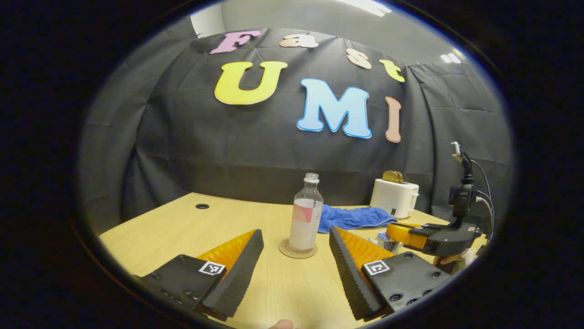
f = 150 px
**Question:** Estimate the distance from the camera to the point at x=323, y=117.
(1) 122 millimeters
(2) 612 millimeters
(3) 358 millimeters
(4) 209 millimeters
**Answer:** (2)

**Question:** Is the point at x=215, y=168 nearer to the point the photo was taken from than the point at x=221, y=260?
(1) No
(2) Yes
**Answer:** (1)

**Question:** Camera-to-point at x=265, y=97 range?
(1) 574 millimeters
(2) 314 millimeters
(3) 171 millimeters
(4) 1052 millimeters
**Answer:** (1)

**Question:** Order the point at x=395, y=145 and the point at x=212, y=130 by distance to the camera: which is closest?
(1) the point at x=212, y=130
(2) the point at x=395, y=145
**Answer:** (1)

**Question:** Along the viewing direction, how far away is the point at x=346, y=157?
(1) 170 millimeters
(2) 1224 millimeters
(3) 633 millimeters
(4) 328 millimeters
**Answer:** (3)

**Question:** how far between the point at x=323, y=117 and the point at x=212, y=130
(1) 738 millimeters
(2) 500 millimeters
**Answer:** (2)

